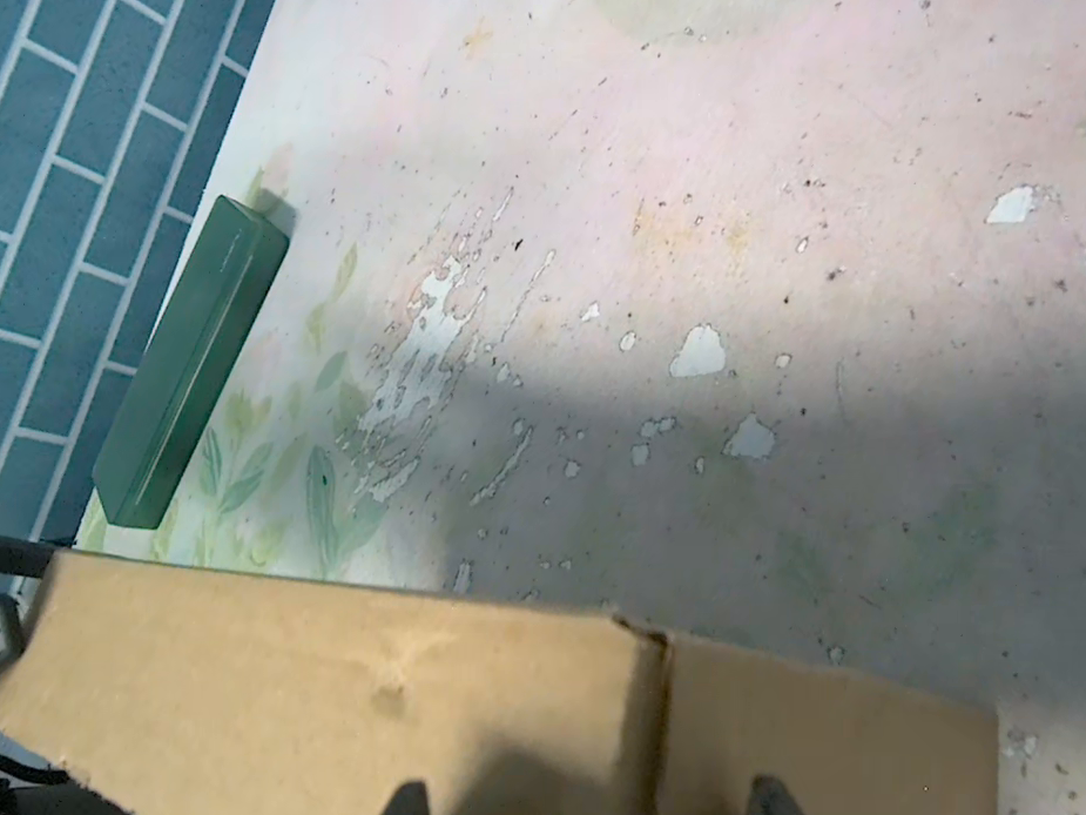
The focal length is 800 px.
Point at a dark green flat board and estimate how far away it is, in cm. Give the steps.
Pixel: (195, 372)
Opposite edges: (111, 525), (256, 211)
Span in pixels = √((256 - 111)² + (525 - 211)²) = 346 px
True span ≈ 20.2 cm
Distance = focal length · true span / span in pixels = 800 · 20.2 / 346 = 46.7 cm
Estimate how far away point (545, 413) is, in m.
0.309
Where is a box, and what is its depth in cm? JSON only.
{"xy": [348, 701], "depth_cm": 11.8}
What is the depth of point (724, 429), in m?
0.256
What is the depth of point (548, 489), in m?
0.298
